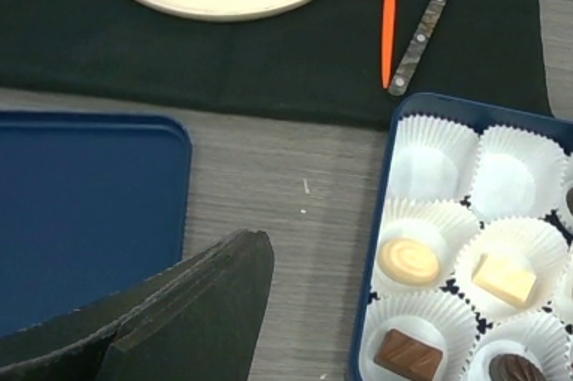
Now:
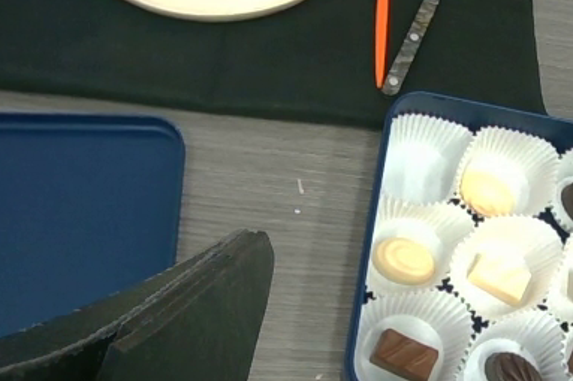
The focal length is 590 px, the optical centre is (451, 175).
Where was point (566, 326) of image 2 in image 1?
[570, 328]
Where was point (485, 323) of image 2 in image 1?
[490, 324]
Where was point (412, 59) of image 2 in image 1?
[418, 60]
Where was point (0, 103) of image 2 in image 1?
[9, 101]
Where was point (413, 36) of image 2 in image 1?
[420, 37]
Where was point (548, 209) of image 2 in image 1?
[553, 212]
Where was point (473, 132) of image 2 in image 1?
[479, 132]
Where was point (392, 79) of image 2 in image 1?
[398, 80]
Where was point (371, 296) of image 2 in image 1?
[376, 297]
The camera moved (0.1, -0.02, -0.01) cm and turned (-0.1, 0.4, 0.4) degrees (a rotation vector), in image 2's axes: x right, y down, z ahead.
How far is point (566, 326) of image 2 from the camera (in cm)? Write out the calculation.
In image 1: (570, 328)
Lens distortion: small
Corrected for the turn = (570, 328) rotated by (0.1, -0.4, -0.4) degrees = (567, 326)
Shift in x = 567 - 566 = 1 px, too small to triangulate
Estimated depth: about 35.6 cm
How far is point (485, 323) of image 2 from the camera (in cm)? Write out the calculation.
In image 1: (490, 324)
Lens distortion: small
Corrected for the turn = (490, 324) rotated by (0.1, -0.4, -0.4) degrees = (487, 323)
Shift in x = 487 - 485 = 2 px, too small to triangulate
Estimated depth: about 33.3 cm
